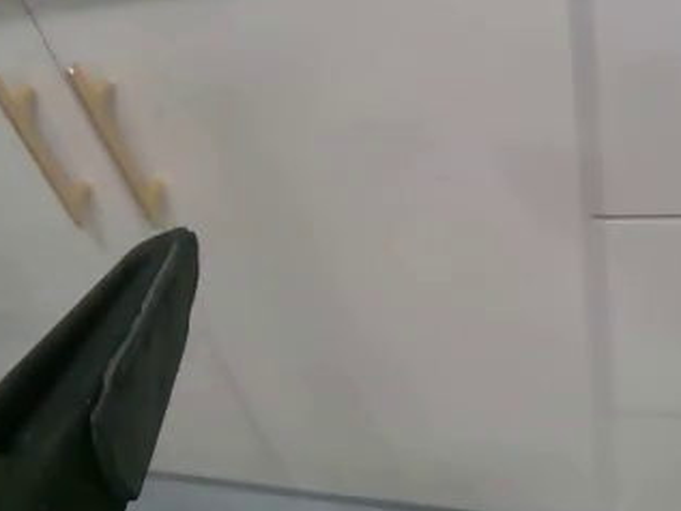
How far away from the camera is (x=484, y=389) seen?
643 mm

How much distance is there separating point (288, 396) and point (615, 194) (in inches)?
16.13

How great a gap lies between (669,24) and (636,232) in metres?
0.153

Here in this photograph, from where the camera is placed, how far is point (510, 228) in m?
0.522

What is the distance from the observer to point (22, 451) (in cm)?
8.0

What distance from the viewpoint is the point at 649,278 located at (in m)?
0.509

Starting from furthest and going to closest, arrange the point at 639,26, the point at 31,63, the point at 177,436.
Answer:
the point at 177,436
the point at 31,63
the point at 639,26

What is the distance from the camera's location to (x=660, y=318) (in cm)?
53.0

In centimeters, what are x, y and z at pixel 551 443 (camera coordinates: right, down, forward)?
(20.5, 18.3, 66.3)

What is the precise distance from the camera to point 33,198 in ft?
2.204

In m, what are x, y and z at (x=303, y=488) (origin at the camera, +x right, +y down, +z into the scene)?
(-0.042, 0.282, 0.855)

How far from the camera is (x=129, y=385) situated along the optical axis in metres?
0.096

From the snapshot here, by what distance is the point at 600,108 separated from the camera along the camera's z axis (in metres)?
0.442

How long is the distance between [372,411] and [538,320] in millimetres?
221

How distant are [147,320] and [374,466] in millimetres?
718

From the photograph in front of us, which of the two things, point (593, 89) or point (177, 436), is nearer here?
point (593, 89)

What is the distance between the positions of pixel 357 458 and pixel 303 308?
226 mm

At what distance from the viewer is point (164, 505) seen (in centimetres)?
103.9

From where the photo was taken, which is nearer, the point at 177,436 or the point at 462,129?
the point at 462,129

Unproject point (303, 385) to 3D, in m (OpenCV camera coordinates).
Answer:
(-0.035, 0.133, 0.725)

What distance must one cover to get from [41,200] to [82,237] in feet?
0.155

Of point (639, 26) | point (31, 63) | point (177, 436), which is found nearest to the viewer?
point (639, 26)

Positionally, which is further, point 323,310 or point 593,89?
point 323,310
